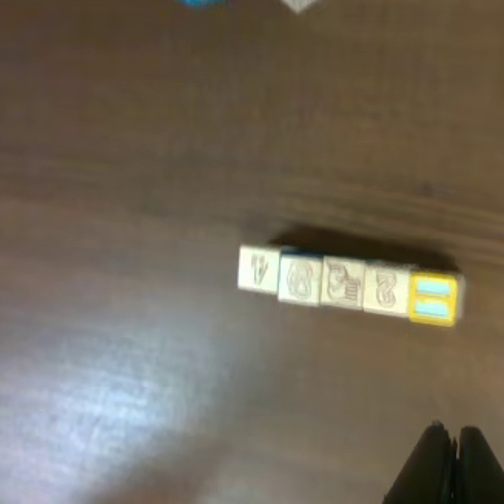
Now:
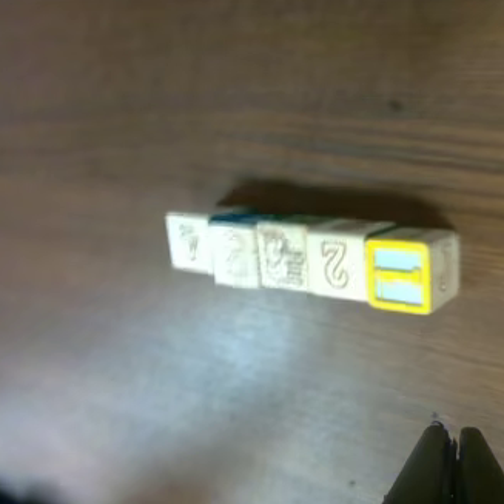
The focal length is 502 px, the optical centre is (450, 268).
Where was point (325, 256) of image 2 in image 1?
[379, 284]
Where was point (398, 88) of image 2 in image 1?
[432, 179]
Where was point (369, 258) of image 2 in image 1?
[412, 286]
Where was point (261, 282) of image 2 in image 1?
[320, 301]
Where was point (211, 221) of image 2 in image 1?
[283, 254]
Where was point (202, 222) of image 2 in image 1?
[274, 254]
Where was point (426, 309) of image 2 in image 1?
[450, 322]
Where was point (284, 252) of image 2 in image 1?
[345, 279]
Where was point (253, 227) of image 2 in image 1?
[321, 260]
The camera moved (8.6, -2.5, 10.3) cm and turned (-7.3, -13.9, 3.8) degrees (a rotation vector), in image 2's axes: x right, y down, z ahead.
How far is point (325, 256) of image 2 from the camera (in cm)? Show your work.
In image 1: (379, 284)
Lens distortion: small
Corrected for the turn = (379, 284) rotated by (7.3, 13.9, -3.8) degrees = (501, 220)
Parallax in x = 501 - 325 = 176 px
Pixels from centre = 501 - 450 = 51 px
Depth = (focal length * move right - pixels from centre * move ahead) / parallax = (502 * 8.6 - 51 * 10.3) / 176 = (4317.2 - 525.3) / 176 = 3791.9 / 176 = 21.5 cm
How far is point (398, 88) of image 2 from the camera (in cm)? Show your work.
In image 1: (432, 179)
Lens distortion: small
Corrected for the turn = (432, 179) rotated by (7.3, 13.9, -3.8) degrees = (548, 106)
Parallax in x = 548 - 398 = 150 px
Pixels from centre = 548 - 450 = 98 px
Depth = (focal length * move right - pixels from centre * move ahead) / parallax = (502 * 8.6 - 98 * 10.3) / 150 = (4317.2 - 1009.4) / 150 = 3307.8 / 150 = 22.1 cm
